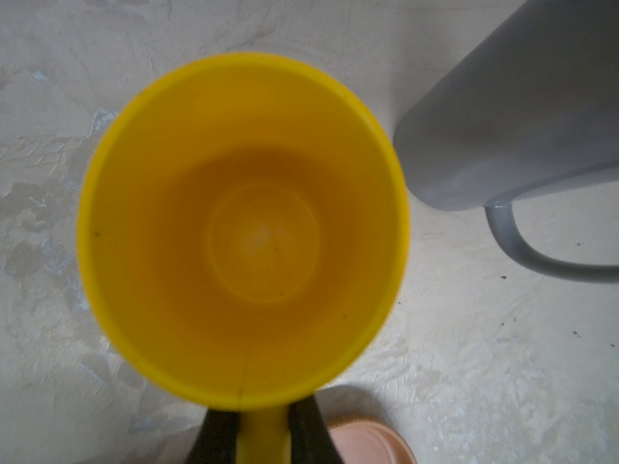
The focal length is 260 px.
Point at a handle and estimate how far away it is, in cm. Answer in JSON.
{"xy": [276, 435], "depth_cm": 6.7}
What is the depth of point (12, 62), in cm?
15.9
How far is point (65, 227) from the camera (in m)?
0.15
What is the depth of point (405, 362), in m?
0.17
